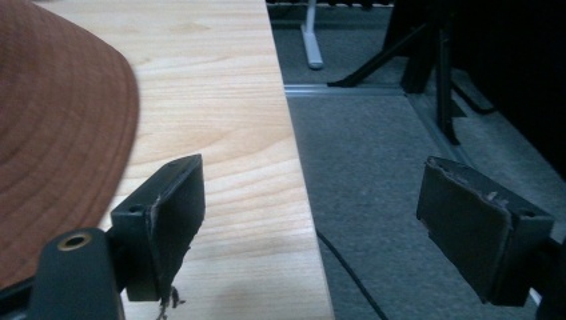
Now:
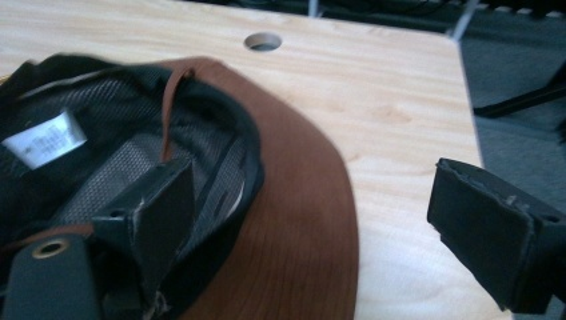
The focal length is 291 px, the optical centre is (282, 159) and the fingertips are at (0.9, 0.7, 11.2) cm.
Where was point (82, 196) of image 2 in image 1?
out of view
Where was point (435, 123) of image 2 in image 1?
[233, 26]
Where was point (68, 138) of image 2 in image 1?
out of view
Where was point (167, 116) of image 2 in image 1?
out of view
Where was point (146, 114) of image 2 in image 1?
out of view
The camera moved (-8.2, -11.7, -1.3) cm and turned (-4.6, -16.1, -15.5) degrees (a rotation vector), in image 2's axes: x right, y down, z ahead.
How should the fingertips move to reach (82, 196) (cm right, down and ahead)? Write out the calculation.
In image 1: out of view, so can't triangulate
Depth ≈ 22.1 cm
Right of the camera ≈ -15.4 cm
Down from the camera ≈ 2.8 cm
From the fingertips = (right, down, depth) − fingertips = (-15.4, 2.8, 22.1) − (0.9, 0.7, 11.2) = (-16.3, 2.1, 10.9) cm
Would closing now pinch that exact spot? no
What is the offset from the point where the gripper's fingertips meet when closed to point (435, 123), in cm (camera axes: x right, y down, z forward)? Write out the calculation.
In image 1: (233, 26)
Lens distortion: small
With the camera's turn undone = (233, 26) rotated by (4.6, 16.1, 15.5) degrees = (357, -2)
Shift in y = -2 − 123 = -125 px
Pixels from centre = -2 − 159 = -161 px
Depth = (focal length × move down − pixels from centre × move ahead) ÷ shift = (291 × (-11.7) − (-161) × (-1.3)) ÷ (-125) = (-3404.7 − 209.3) ÷ (-125) = -3614 ÷ (-125) = 28.9 cm
Right of the camera = (x − centre x) × depth ÷ focal length = (435 − 282) × 28.9 ÷ 291 = 15.2 cm
Down from the camera = (y − centre y) × depth ÷ focal length = (123 − 159) × 28.9 ÷ 291 = -3.6 cm
From the fingertips = (right, down, depth) − fingertips = (15.2, -3.6, 28.9) − (0.9, 0.7, 11.2) = (14.3, -4.3, 17.7) cm
Would closing now pinch that exact spot? no
